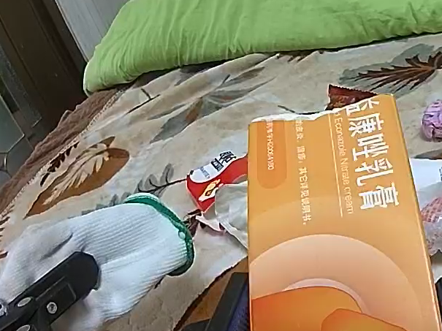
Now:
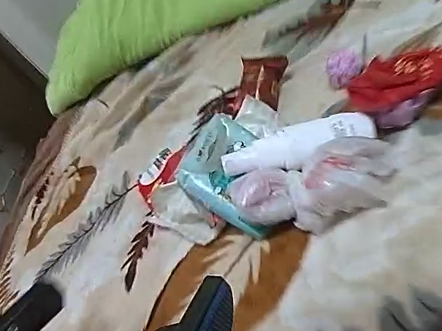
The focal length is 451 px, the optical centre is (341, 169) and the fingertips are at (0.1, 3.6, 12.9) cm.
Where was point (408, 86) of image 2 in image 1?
out of view
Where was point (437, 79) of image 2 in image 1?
out of view
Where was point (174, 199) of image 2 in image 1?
[239, 202]
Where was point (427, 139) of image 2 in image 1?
out of view
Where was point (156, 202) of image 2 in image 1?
[218, 200]
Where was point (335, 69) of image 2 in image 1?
[433, 119]
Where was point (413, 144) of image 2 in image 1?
out of view
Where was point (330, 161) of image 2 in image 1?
out of view
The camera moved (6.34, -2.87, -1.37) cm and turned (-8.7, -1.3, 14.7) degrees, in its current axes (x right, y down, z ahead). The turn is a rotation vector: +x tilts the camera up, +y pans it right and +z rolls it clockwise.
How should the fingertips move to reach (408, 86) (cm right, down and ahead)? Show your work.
In image 1: out of view, so can't triangulate
Estimated depth ≈ 27.0 cm
Right of the camera ≈ 4.1 cm
Down from the camera ≈ -5.1 cm
From the fingertips = (right, down, depth) − fingertips = (4.1, -5.1, 27.0) − (0.1, 3.6, 12.9) = (4.0, -8.7, 14.1) cm
Is that point where the fingertips would close? no
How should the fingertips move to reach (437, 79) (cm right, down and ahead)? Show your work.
In image 1: out of view, so can't triangulate
Estimated depth ≈ 27.1 cm
Right of the camera ≈ 6.0 cm
Down from the camera ≈ -5.6 cm
From the fingertips = (right, down, depth) − fingertips = (6.0, -5.6, 27.1) − (0.1, 3.6, 12.9) = (5.9, -9.2, 14.2) cm
Is that point where the fingertips would close? no
